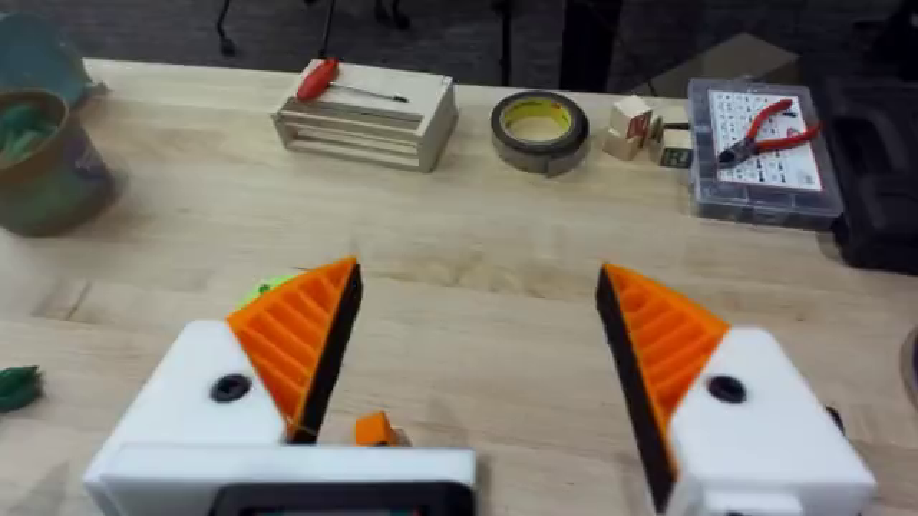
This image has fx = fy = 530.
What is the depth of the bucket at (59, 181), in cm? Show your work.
True span ≈ 14.3 cm
Edge pixels: (57, 96), (57, 232)
Span in pixels = 232 - 96 = 136 px
Distance from the camera = focal length × true span / span in pixels = 530 × 14.3 / 136 = 55.7 cm
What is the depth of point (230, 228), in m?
0.557
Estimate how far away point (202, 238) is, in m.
0.550
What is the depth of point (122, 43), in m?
2.497
